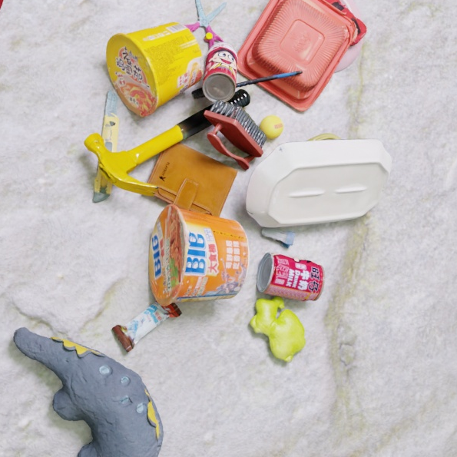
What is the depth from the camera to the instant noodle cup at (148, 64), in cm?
113.3
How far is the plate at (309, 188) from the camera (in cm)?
113.7
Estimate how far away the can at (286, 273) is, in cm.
112.9
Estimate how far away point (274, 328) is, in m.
1.11
